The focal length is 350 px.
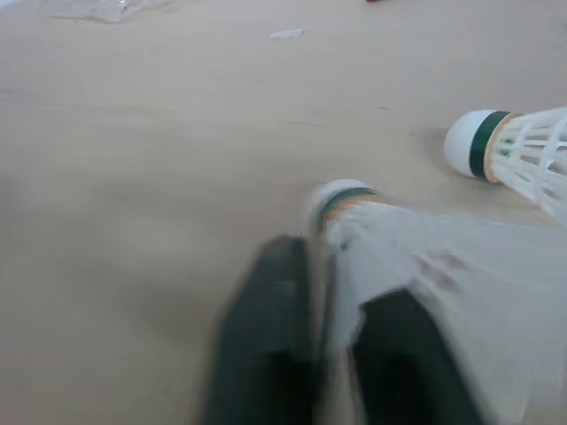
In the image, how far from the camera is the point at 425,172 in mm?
149

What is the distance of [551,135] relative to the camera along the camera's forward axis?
0.117 m

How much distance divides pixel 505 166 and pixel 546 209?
2.0 centimetres

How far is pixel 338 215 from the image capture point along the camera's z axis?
0.105m

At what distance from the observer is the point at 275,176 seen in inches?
6.27

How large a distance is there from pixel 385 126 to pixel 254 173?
0.237ft

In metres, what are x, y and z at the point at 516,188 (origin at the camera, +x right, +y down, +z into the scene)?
(0.082, -0.009, 0.122)

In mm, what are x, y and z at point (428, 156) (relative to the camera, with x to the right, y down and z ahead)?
(64, -26, 155)

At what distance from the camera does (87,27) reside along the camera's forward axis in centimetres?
41.3

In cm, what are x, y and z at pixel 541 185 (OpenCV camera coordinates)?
(8.6, -0.9, 11.5)

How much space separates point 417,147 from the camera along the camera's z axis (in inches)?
6.33

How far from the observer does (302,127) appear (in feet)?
0.624

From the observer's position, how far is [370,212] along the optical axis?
10.0cm

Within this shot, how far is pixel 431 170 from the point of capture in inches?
5.88
